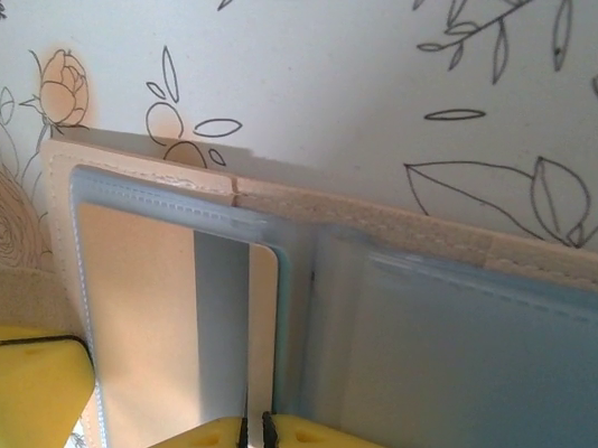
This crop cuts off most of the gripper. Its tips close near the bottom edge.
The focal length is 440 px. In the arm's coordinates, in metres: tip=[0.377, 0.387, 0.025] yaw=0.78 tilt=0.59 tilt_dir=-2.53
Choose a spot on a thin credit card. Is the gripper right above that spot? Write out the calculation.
Thin credit card: at (263, 325)
Spot straight below the gripper: (261, 431)
Gap right in the picture ≈ 0.001 m
Gap up in the picture ≈ 0.026 m
Picture right, in the arm's axes = (cos(yaw), sin(yaw)) = (cos(0.78), sin(0.78)) = (0.711, 0.703)
Picture up, in the arm's axes = (-sin(yaw), cos(yaw)) = (-0.703, 0.711)
Move = gap right · picture right + gap up · picture up = 0.001 · (0.711, 0.703) + 0.026 · (-0.703, 0.711) = (-0.018, 0.019) m
New position = tip + move = (0.377, 0.387) + (-0.018, 0.019) = (0.359, 0.406) m
Distance to move = √((-0.018)² + 0.019²) = 0.026 m
Lined up (within 0.02 m)? 0.026 ≥ 0.02, so no
